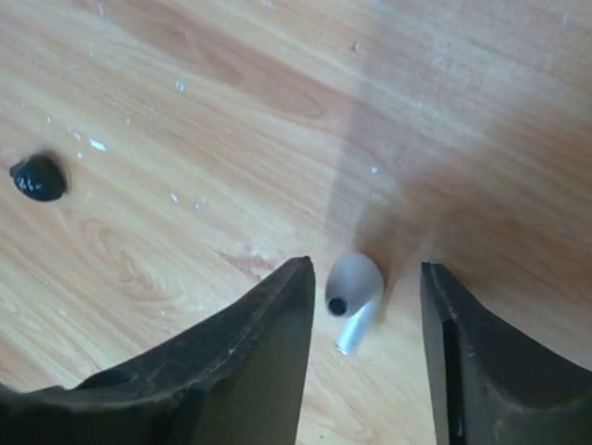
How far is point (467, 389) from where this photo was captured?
6.9 cm

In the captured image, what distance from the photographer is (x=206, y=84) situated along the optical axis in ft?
0.56

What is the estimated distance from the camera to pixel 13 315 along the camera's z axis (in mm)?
326

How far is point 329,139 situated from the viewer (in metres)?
0.15

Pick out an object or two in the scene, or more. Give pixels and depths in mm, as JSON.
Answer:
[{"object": "black earbud", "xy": [39, 176], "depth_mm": 234}, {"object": "white earbud", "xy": [351, 292], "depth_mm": 161}]

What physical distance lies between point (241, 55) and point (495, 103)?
7.3 centimetres

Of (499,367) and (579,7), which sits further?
(579,7)

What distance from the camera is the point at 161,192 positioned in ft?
0.68

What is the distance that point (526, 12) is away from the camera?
10.7 centimetres

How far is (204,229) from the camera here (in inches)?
7.86

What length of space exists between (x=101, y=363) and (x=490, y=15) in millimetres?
244

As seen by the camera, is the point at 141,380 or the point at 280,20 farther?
the point at 280,20

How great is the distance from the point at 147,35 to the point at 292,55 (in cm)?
5.4

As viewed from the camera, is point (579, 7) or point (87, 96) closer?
point (579, 7)

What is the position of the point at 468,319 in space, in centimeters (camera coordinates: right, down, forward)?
(3.0, 1.7, 9.6)

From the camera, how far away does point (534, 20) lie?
10.7 centimetres

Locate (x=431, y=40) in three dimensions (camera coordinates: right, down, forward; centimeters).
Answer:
(3.0, -4.0, 12.3)

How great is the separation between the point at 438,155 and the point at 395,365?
0.07m
